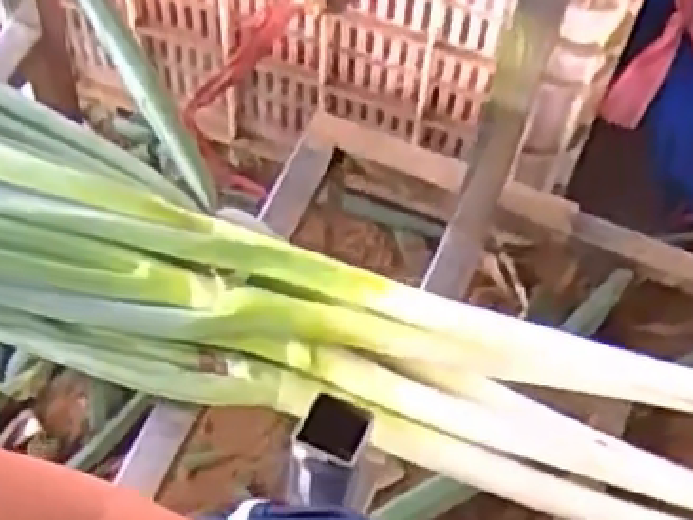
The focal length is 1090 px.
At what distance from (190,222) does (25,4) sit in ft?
0.79

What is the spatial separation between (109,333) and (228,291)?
0.08 meters

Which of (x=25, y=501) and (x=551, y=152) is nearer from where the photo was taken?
(x=25, y=501)

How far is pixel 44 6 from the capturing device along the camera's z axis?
0.80m

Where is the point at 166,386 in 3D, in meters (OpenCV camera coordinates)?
(-0.108, 0.076, 0.644)

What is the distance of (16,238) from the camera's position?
650 millimetres

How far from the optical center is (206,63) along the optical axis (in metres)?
0.93

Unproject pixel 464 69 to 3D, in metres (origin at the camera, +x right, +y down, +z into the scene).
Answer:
(0.086, -0.139, 0.822)

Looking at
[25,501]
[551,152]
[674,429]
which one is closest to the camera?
[25,501]

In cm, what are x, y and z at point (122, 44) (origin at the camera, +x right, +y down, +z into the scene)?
(-15.1, -14.4, 74.5)

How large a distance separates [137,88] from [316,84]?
0.20 m

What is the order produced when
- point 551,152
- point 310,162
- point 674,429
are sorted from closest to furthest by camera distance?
point 674,429, point 310,162, point 551,152

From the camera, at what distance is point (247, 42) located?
0.87 meters

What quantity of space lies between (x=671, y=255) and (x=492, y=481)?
0.22 m

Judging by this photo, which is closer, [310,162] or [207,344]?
[207,344]

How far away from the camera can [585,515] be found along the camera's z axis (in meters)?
0.64

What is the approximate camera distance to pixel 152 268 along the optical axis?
2.113 ft

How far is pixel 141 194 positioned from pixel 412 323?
0.597ft

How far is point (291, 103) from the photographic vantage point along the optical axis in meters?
0.95

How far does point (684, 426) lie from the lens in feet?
2.31

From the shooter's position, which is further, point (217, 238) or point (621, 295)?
point (621, 295)

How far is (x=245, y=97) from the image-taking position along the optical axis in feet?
3.14

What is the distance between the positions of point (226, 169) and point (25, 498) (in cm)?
70.4
